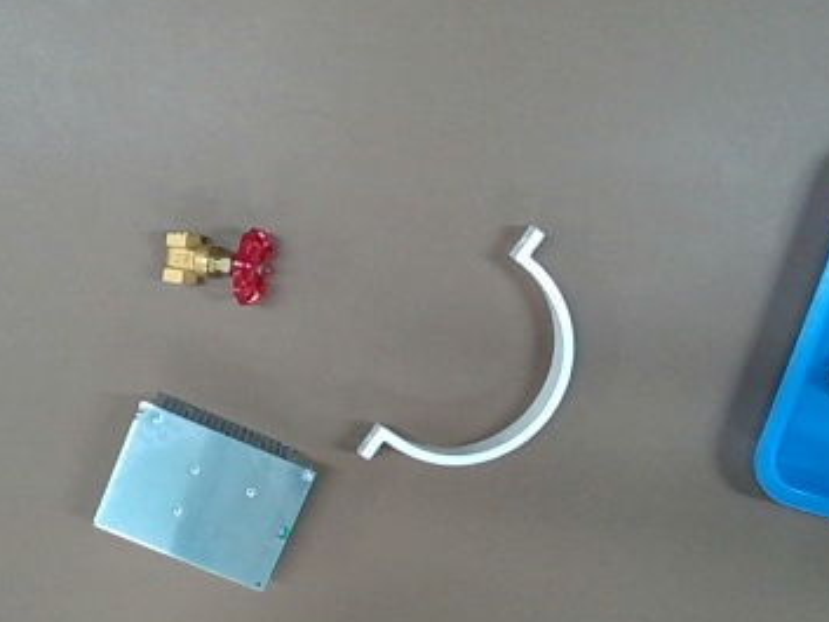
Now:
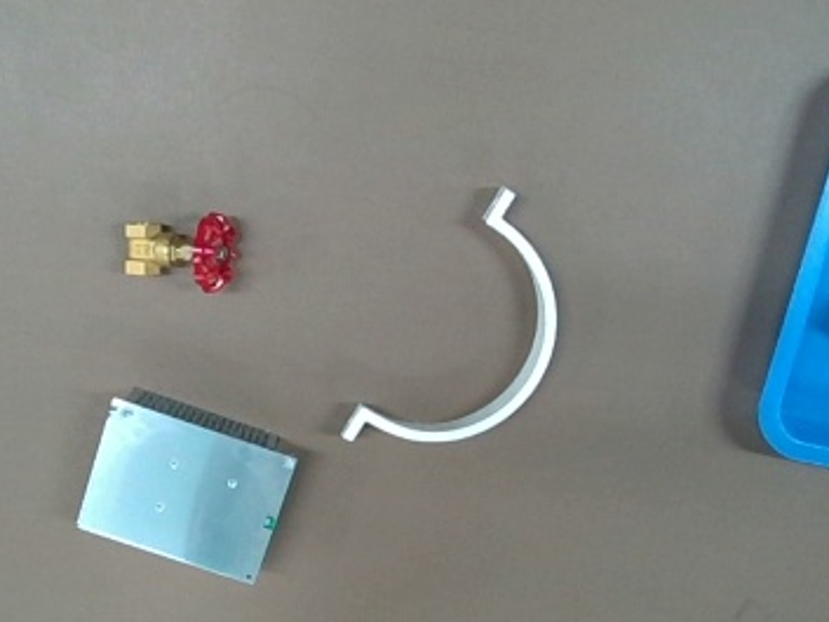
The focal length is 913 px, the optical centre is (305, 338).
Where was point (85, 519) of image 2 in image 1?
[102, 519]
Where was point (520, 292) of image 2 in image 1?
[539, 327]
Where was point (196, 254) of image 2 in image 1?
[235, 267]
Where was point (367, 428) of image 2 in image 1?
[384, 447]
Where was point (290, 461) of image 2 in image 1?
[308, 474]
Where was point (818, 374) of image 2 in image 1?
[811, 425]
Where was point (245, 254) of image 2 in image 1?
[279, 271]
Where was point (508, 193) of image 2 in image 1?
[537, 232]
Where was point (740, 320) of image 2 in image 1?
[743, 369]
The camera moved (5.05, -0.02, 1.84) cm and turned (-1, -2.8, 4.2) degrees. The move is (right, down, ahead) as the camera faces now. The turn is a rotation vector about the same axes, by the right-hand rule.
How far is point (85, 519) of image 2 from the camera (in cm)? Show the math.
Same point in image 1: (102, 519)
Lens distortion: small
Without the rotation = (102, 519) rotated by (1, 2.8, -4.2) degrees = (162, 513)
Disparity in x = 162 − 85 = 77 px
Pixels from centre = 162 − 305 = -143 px
Depth = (focal length × move right − pixels from centre × move ahead) / disparity = (913 × 5.05 − (-143) × 1.84) / 77 = (4610.65 − (-263.12)) / 77 = 4873.77 / 77 = 63.3 cm
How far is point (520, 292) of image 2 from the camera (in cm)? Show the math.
Same point in image 1: (539, 327)
Lens distortion: small
Without the rotation = (539, 327) rotated by (1, 2.8, -4.2) degrees = (585, 292)
Disparity in x = 585 − 520 = 65 px
Pixels from centre = 585 − 305 = 280 px
Depth = (focal length × move right − pixels from centre × move ahead) / disparity = (913 × 5.05 − 280 × 1.84) / 65 = (4610.65 − 515.2) / 65 = 4095.45 / 65 = 63.0 cm
